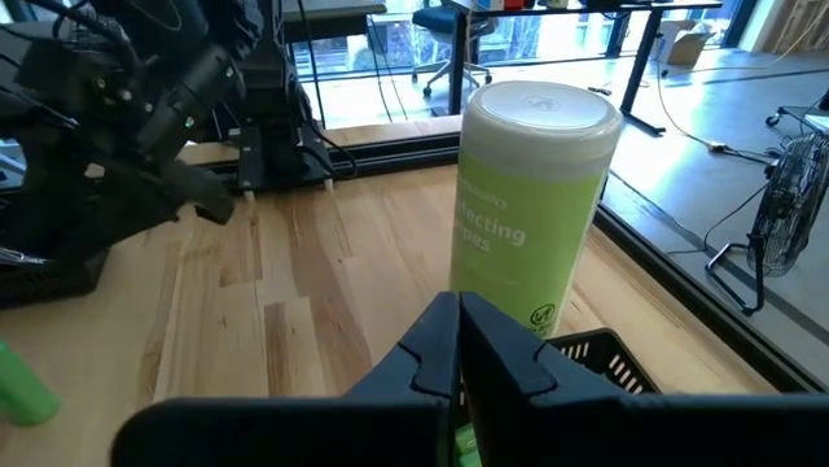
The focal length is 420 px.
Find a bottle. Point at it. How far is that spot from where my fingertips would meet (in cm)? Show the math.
Where the fingertips would meet: pixel (463, 305), depth ≈ 10.9 cm
Bottle: pixel (542, 127), depth ≈ 25.2 cm
Forward = object depth - fingertip depth = 25.2 - 10.9 = 14.3 cm
Right of the fingertips ≈ 6.1 cm
Down from the fingertips ≈ -8.2 cm
Distance = √(forward² + right² + down²) = √(14.3² + 6.1² + (-8.2)²) = 17.6 cm
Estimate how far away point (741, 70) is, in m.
4.046
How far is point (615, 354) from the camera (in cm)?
32.3
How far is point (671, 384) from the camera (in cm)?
35.5
